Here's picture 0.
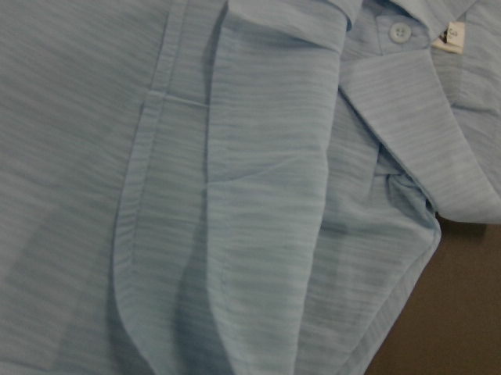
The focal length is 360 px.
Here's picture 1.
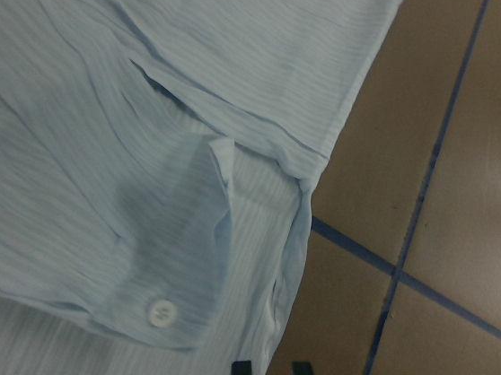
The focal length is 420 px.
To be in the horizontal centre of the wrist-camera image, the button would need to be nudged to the right.
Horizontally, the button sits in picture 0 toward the right.
